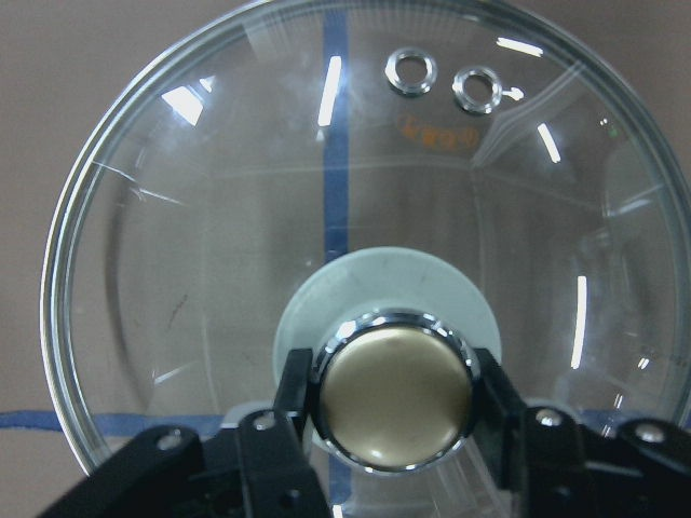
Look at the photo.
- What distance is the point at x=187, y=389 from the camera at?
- 0.225 meters
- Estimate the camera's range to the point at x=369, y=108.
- 0.202 meters
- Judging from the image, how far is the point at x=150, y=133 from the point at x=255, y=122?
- 0.042 meters
